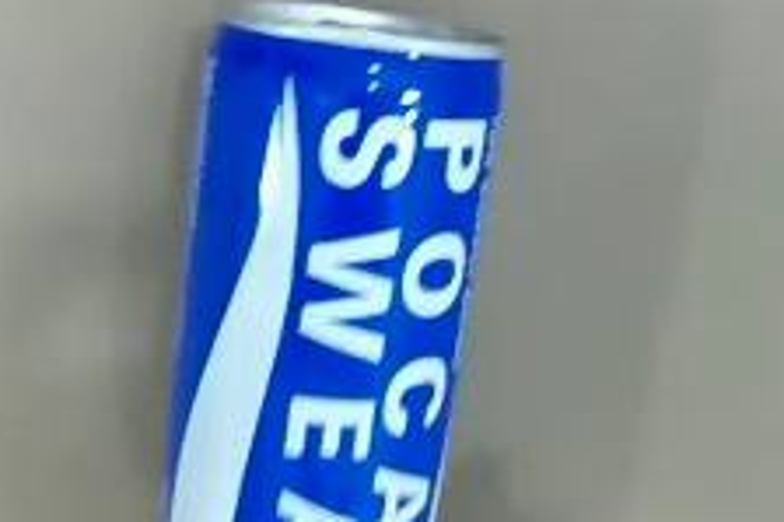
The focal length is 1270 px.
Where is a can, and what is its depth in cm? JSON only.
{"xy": [313, 383], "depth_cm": 20.7}
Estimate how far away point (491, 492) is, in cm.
26.4
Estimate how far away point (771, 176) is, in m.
0.244
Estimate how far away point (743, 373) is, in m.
0.255
